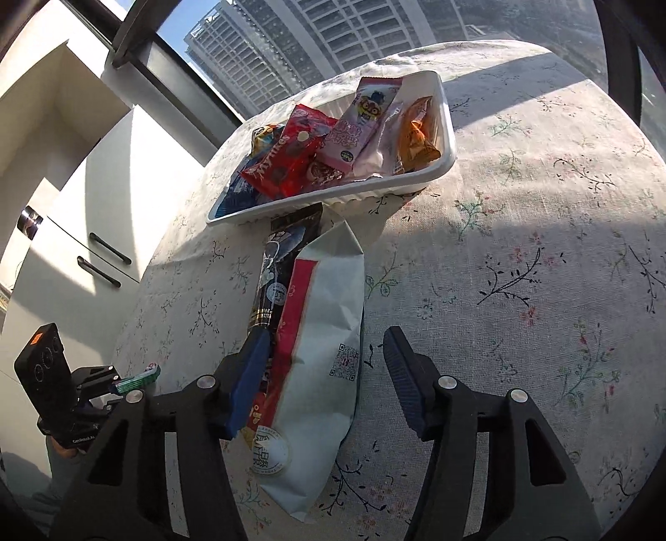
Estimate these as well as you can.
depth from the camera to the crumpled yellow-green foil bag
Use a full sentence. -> I'd need a view that shows the crumpled yellow-green foil bag, and this one doesn't.
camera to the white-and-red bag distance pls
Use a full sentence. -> Measured from the camera, the white-and-red bag is 5.1 inches away.
